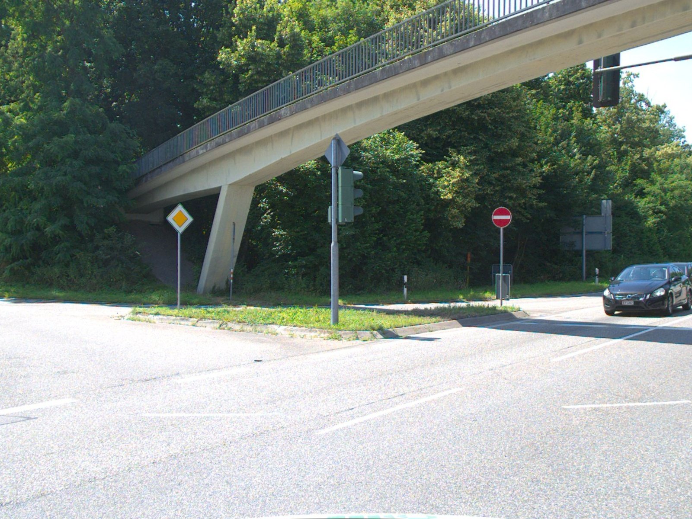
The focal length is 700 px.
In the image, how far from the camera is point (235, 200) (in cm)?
2783

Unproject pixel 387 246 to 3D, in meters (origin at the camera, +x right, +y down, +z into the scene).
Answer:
(1.91, -0.58, 32.02)

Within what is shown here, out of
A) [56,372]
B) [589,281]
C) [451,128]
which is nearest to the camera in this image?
[56,372]

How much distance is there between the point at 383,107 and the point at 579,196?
2649 cm

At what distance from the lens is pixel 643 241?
58332 mm

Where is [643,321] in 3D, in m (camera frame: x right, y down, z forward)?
(7.70, 1.52, 18.09)

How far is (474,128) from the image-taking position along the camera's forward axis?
1461 inches

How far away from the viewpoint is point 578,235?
44972 millimetres

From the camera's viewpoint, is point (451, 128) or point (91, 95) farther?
point (451, 128)

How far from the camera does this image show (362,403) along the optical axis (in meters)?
7.93

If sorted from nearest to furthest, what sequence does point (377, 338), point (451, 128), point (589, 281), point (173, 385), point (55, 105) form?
point (173, 385) < point (377, 338) < point (55, 105) < point (451, 128) < point (589, 281)

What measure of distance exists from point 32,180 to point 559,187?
98.5 ft

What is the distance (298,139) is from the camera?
23.3 m

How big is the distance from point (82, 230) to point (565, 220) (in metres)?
28.8

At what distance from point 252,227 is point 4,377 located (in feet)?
82.2

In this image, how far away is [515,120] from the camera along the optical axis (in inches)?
1484

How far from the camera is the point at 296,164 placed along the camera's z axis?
82.0 ft

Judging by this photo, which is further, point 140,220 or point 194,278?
point 140,220

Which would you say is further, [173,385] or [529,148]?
[529,148]

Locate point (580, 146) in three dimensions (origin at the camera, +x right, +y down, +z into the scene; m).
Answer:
(16.50, -7.57, 49.04)

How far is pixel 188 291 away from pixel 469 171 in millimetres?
13884

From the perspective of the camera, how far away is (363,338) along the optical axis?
14.4 metres

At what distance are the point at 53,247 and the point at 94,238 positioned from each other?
6.65 feet
